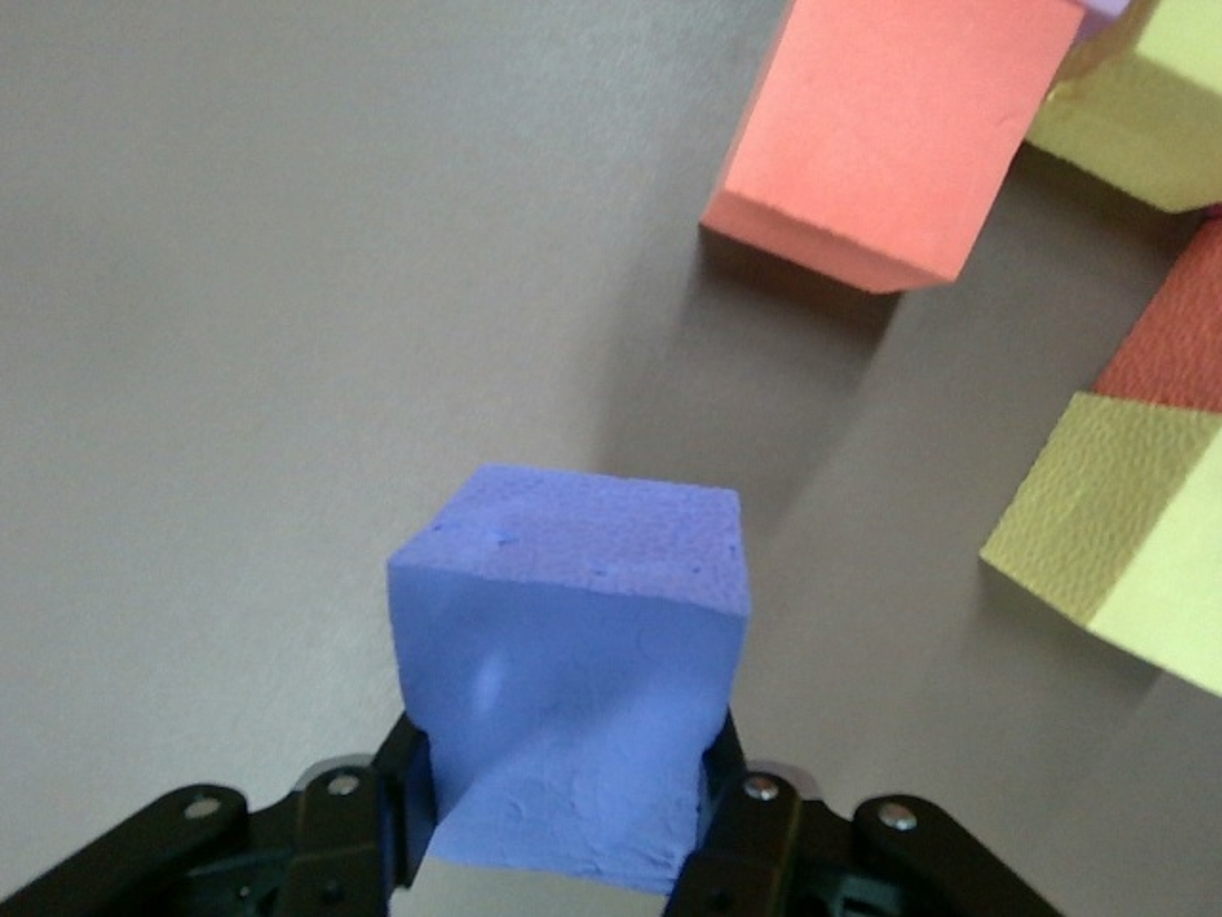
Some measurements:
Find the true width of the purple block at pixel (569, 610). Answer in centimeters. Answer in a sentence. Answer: A gripper closing on the purple block at pixel (569, 610) needs an opening of about 5.7 centimeters.
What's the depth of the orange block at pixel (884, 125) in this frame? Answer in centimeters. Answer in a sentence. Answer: Relative to the camera, the orange block at pixel (884, 125) sits at a depth of 16.3 centimeters.
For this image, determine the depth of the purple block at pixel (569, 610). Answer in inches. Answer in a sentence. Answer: Looking through the camera, the purple block at pixel (569, 610) is about 4.8 inches away.
